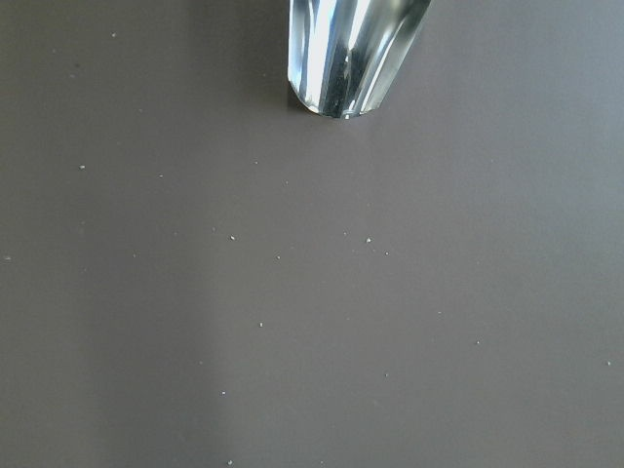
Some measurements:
- pixel x=605, y=194 distance from lens: 35.9cm
- Euclidean pixel x=130, y=346–pixel x=186, y=131: 16.6cm
- pixel x=104, y=210 distance from lens: 32.8cm
- depth at pixel x=407, y=311: 35.3cm
- real distance pixel x=605, y=194 to pixel x=104, y=210: 38.7cm
- pixel x=130, y=346 observed depth: 33.7cm
- true distance pixel x=40, y=272 to pixel x=407, y=311: 27.5cm
